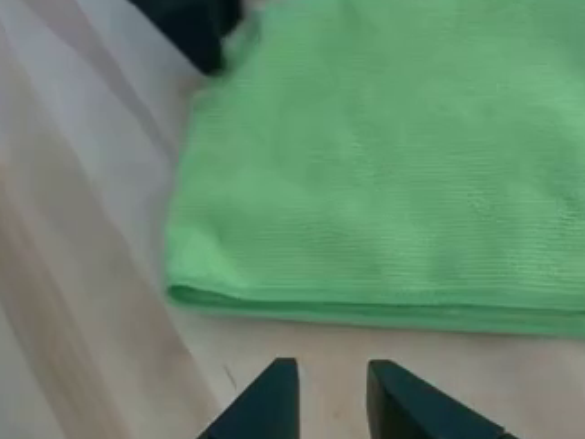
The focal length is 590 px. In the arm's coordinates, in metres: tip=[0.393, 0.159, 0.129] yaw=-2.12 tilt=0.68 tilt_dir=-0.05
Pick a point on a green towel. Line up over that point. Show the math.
Green towel: pixel (421, 192)
Spot straight below the gripper: (442, 404)
Error right in the picture ≈ -0.003 m
Error up in the picture ≈ 0.091 m
Picture right, in the arm's axes = (cos(yaw), sin(yaw)) = (cos(-2.12), sin(-2.12)) = (-0.522, -0.853)
Picture up, in the arm's axes = (-sin(yaw), cos(yaw)) = (0.853, -0.522)
Move = error right × picture right + error up × picture up = -0.003 × (-0.522, -0.853) + 0.091 × (0.853, -0.522) = (0.079, -0.045) m
Target = tip + move = (0.393, 0.159) + (0.079, -0.045) = (0.472, 0.114) m
Length of the move = √(0.079² + (-0.045)²) = 0.091 m
Lined up to begin with (within 0.02 m)? 0.091 ≥ 0.02, so no
